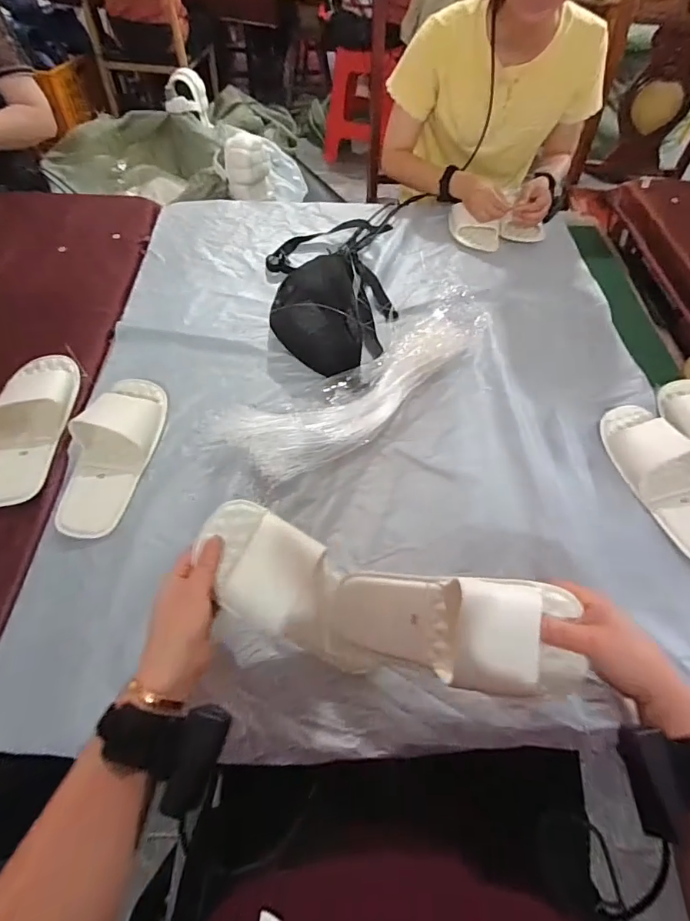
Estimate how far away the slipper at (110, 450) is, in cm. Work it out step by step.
Opposite edges: (143, 379), (64, 536)
Real size parallel to the image plane: about 23.6 cm
Size in the image = sqrt((143 - 64)^2 + (536 - 379)^2) = 176 px
Focal length: about 470 px
Distance from the camera = focal length * real size / size in the image = 470 * 23.6 / 176 = 63.0 cm
